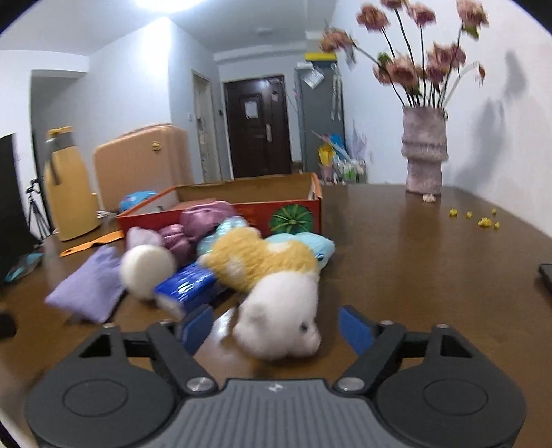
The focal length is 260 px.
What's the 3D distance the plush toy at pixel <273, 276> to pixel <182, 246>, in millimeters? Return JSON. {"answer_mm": 166}
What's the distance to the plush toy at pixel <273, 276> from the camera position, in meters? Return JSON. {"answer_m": 0.202}
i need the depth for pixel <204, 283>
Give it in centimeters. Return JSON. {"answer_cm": 24.7}
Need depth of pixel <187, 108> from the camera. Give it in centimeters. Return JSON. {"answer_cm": 287.1}
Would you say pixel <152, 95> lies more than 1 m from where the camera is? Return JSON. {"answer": true}
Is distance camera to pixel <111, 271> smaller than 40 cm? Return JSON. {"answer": true}
